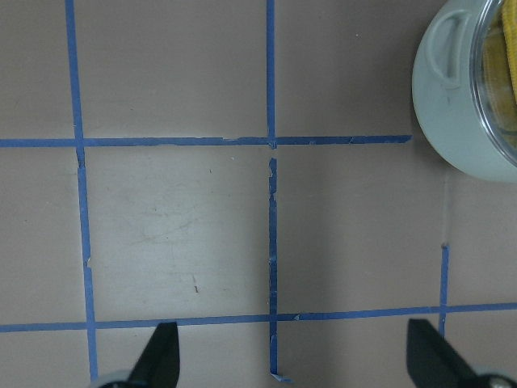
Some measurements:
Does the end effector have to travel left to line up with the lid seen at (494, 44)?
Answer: no
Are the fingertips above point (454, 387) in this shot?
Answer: yes
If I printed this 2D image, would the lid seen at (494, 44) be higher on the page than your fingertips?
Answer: yes
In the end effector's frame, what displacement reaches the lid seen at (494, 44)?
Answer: right by 10.2 inches, up by 8.0 inches, forward by 11.5 inches
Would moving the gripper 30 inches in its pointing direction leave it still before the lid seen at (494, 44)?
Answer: no
